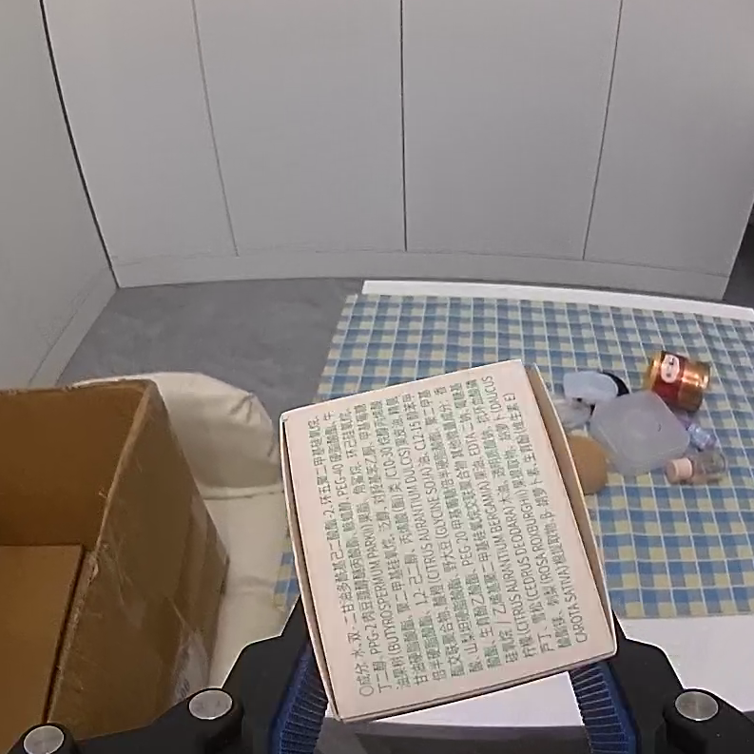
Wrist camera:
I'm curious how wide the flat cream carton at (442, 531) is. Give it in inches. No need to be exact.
roughly 2 in
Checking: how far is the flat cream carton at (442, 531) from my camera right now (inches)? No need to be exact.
roughly 3 in
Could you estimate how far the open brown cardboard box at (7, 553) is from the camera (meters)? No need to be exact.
roughly 0.49 m
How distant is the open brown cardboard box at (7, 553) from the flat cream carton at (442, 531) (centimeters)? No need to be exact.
roughly 64 cm
